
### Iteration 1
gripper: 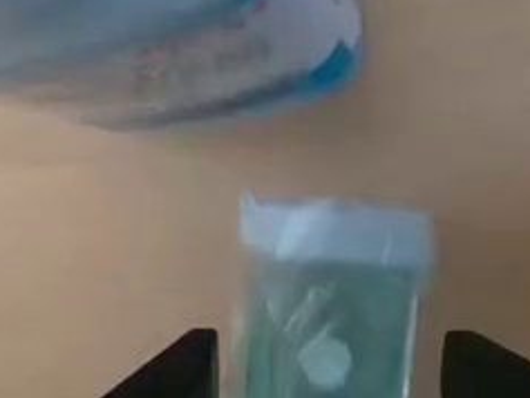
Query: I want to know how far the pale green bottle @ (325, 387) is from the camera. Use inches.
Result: 4.3 inches
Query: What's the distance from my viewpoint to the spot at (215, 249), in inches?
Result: 4.9 inches

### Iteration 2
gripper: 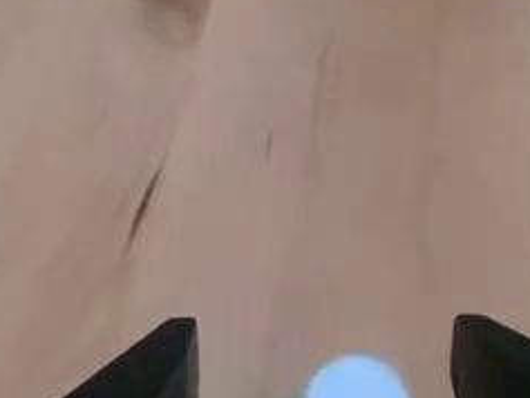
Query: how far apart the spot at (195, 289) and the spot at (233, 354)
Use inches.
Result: 1.0 inches
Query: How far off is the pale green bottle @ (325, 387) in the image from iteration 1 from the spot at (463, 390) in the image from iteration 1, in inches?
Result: 0.8 inches
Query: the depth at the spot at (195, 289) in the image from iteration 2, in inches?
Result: 9.5 inches

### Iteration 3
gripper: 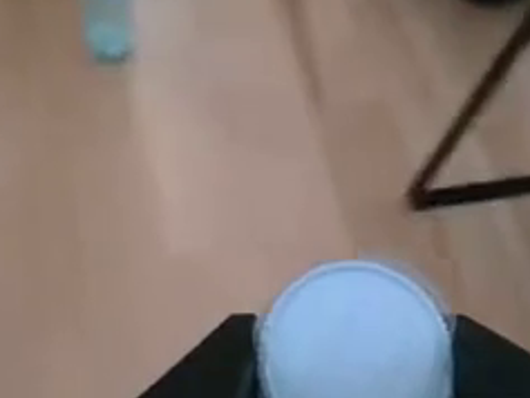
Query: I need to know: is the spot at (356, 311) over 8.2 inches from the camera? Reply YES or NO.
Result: NO
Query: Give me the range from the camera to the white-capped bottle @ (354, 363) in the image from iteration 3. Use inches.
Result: 3.6 inches
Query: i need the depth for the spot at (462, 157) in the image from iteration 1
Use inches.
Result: 4.5 inches
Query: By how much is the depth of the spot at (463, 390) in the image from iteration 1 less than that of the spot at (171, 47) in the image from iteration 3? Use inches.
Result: 12.8 inches
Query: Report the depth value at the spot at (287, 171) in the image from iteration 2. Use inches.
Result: 10.6 inches
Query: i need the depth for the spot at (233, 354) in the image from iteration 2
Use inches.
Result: 9.2 inches
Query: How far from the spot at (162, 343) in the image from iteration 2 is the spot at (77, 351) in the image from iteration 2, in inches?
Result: 5.6 inches
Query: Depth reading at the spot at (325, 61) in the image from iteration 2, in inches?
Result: 11.6 inches
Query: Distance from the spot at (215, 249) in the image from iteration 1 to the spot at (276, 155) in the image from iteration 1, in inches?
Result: 0.8 inches
